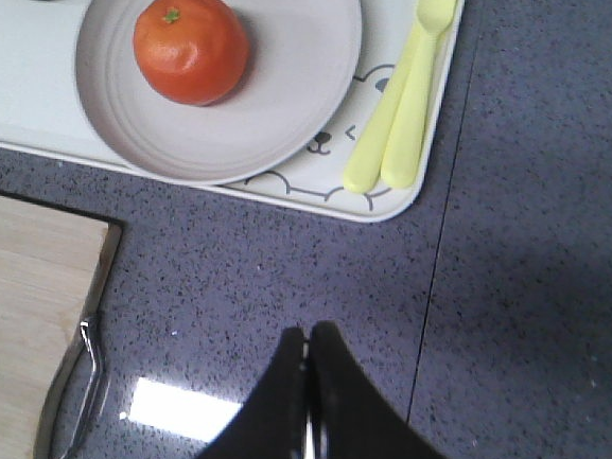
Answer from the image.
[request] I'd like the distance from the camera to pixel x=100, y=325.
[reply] 35.2 cm or so.
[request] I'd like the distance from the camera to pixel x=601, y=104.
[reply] 32.7 cm or so.
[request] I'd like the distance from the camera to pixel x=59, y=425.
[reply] 34.0 cm or so.
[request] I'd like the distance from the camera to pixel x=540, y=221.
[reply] 32.0 cm or so.
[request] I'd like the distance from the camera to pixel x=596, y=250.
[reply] 31.1 cm or so.
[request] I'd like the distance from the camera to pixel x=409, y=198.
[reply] 32.0 cm or so.
